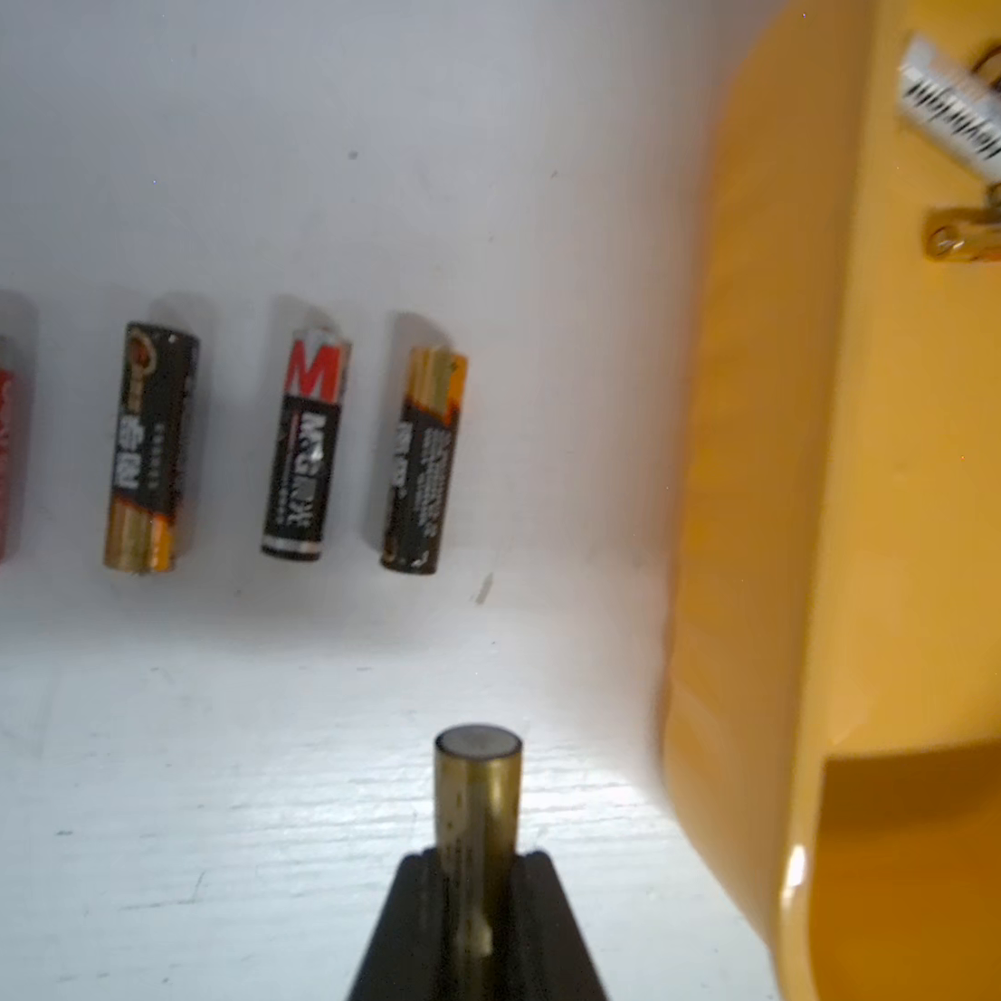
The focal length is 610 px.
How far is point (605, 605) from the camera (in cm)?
16.5
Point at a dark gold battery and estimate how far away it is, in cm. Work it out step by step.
Position in the image: (157, 348)
Edges: (136, 573), (163, 328)
Size in the image = √((163 - 136)² + (573 - 328)²) = 246 px
Real size ≈ 4.8 cm
Distance from the camera = focal length · real size / size in the image = 610 · 4.8 / 246 = 11.9 cm
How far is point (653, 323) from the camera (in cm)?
15.9
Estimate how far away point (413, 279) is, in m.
0.14
